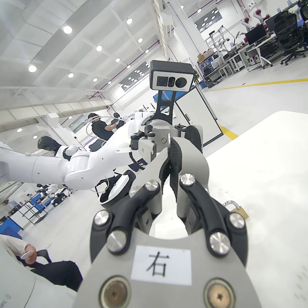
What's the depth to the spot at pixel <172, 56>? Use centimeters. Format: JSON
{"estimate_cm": 640.4}
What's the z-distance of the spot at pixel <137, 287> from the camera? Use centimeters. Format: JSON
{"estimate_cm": 4.8}
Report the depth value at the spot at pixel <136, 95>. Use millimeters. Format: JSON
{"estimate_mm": 6194}
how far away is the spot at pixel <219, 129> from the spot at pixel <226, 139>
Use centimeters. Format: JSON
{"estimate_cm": 26.0}
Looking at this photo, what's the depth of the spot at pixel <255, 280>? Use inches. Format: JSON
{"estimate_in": 7.6}
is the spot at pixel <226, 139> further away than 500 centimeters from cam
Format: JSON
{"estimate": false}
